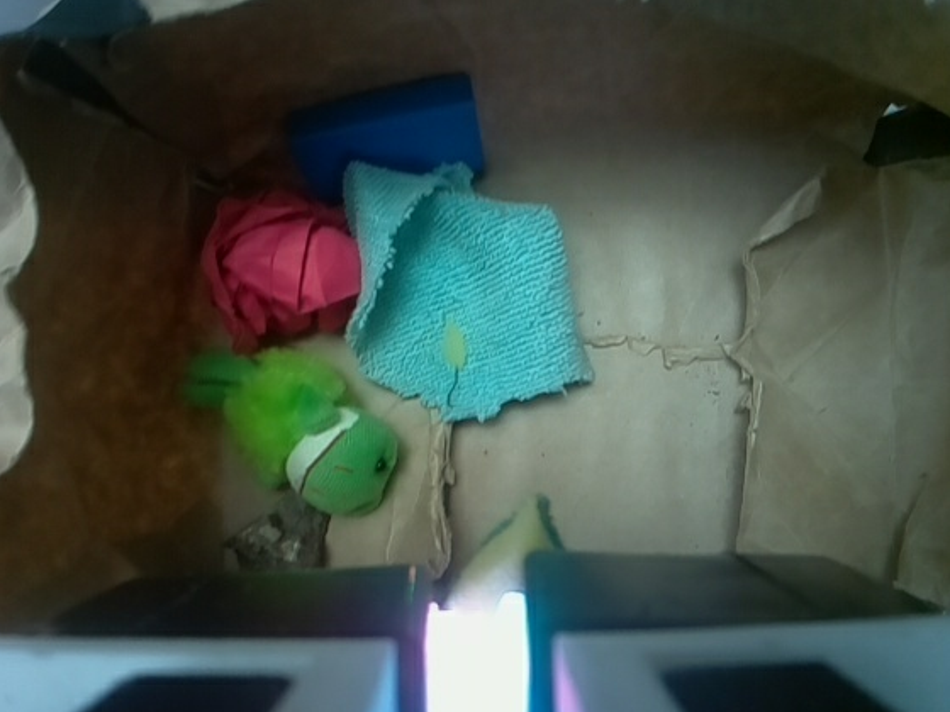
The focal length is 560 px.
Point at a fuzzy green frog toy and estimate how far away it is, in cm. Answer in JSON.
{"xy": [316, 448], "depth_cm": 17.0}
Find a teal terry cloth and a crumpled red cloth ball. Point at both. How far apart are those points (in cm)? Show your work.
Teal terry cloth: at (474, 299), depth ≈ 18.4 cm
Crumpled red cloth ball: at (280, 267), depth ≈ 16.5 cm
Offset across the image ≈ 5.8 cm
Depth offset = 18.4 − 16.5 = 1.9 cm
Distance = √(offset across the image² + depth offset²) = √(5.8² + 1.9²) = 6.1 cm
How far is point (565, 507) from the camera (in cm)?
19.6
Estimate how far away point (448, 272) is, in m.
0.184
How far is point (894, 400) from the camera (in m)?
0.179
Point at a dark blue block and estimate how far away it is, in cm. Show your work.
Position in the image: (389, 127)
Edge pixels: (293, 156), (478, 122)
Apparent size = √((478 − 293)² + (156 − 122)²) = 188 px
Real size ≈ 5.8 cm
Depth = focal length × real size / apparent size = 560 × 5.8 / 188 = 17.3 cm
